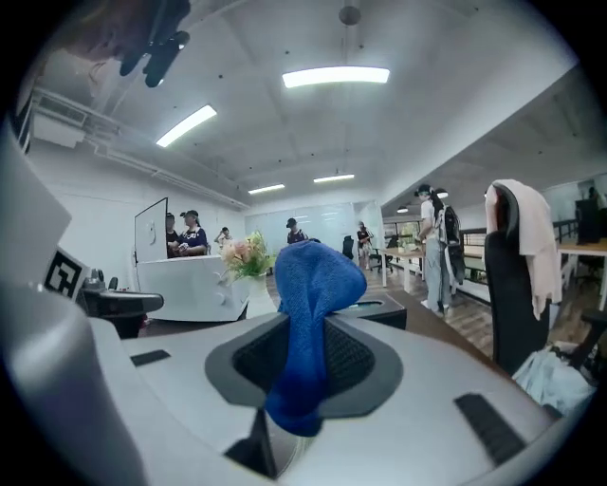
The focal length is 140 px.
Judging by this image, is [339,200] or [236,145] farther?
[339,200]

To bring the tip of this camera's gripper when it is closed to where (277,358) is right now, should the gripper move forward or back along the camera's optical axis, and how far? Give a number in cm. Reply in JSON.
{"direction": "back", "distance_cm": 2.4}

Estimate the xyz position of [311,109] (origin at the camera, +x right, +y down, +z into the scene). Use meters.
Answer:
(0.133, -2.926, 2.486)

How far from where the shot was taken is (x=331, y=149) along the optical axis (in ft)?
12.874

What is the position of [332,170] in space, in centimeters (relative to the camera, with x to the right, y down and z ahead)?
(100.9, -270.1, 499.5)

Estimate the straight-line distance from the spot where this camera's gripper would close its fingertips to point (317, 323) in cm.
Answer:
2.0

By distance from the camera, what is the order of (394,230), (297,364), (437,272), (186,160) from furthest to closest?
(394,230) → (186,160) → (437,272) → (297,364)

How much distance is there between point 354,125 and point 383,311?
4232 mm

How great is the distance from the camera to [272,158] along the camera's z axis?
4.061m

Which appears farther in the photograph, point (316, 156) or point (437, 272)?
point (316, 156)

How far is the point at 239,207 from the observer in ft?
17.956

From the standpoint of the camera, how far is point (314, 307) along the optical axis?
0.319 ft

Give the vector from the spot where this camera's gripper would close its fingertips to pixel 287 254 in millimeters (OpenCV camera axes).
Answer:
(-8, -43, 11)

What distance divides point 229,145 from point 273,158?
1.418 metres

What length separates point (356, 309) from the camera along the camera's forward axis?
342mm

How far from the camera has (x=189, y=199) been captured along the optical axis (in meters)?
3.340

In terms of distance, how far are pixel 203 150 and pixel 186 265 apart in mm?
4342

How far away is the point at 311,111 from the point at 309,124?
1.344 ft

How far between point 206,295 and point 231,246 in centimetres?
28.6

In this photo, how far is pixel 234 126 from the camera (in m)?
2.611

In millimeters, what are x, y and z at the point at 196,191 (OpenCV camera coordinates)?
(-3190, -1500, 3482)

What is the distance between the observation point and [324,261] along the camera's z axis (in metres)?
0.111

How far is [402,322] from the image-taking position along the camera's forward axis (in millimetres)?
293

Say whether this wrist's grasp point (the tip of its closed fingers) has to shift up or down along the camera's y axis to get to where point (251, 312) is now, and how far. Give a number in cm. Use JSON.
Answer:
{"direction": "down", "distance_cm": 14.9}

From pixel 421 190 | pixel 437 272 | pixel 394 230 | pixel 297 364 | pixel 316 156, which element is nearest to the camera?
pixel 297 364

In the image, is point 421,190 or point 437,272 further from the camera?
point 421,190

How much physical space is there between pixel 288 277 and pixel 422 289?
10.635 feet
